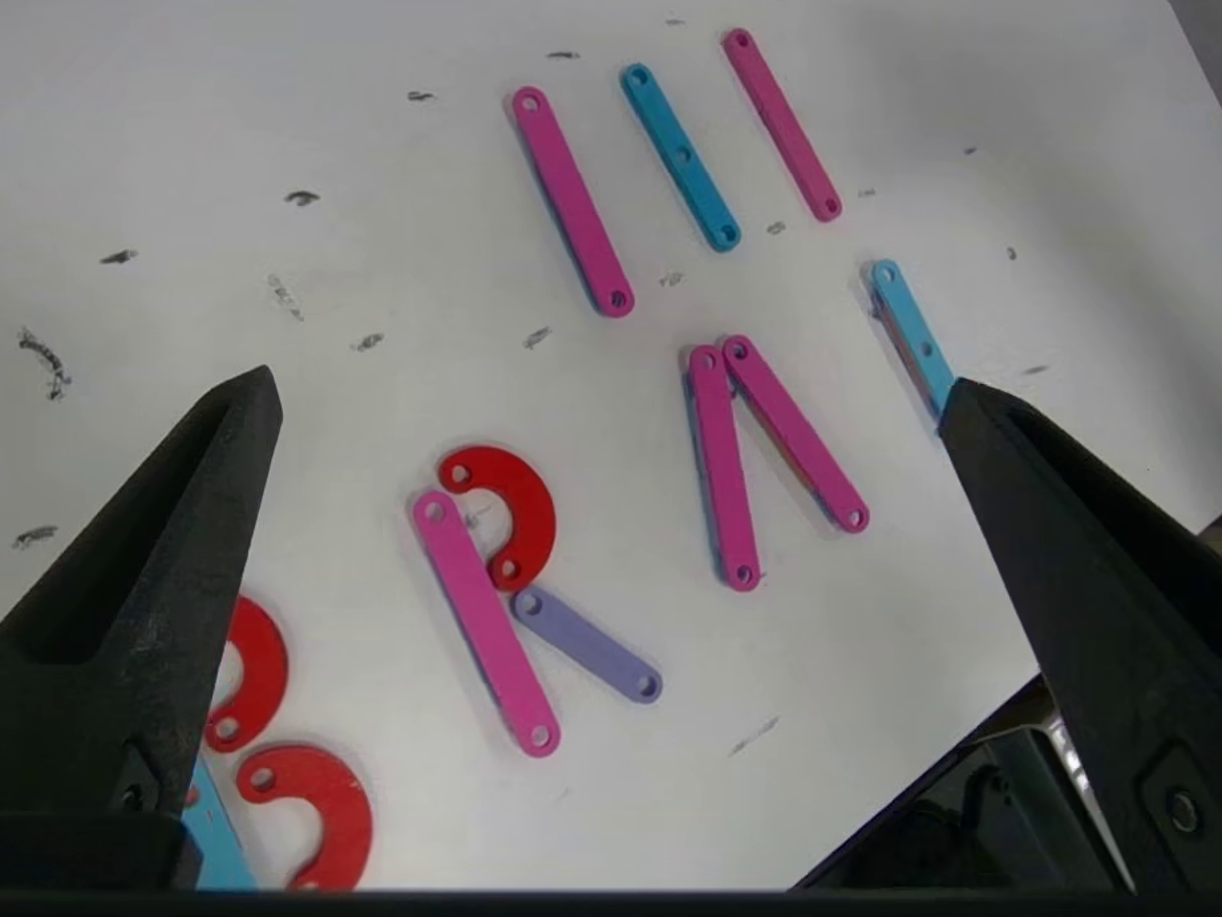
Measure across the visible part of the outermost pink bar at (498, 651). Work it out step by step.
True size ~ 13.3 cm
Edge pixels: (425, 493), (546, 754)
Size in the image = sqrt((546 - 425)**2 + (754 - 493)**2) = 288 px
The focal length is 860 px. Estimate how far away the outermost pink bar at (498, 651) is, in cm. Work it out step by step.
Depth = focal length * true size / size in the image = 860 * 13.3 / 288 = 39.7 cm
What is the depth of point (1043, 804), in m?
0.553
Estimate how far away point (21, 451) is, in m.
0.348
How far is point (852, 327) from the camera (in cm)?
51.3
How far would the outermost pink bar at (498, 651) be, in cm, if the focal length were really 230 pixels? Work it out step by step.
Depth = focal length * true size / size in the image = 230 * 13.3 / 288 = 10.6 cm
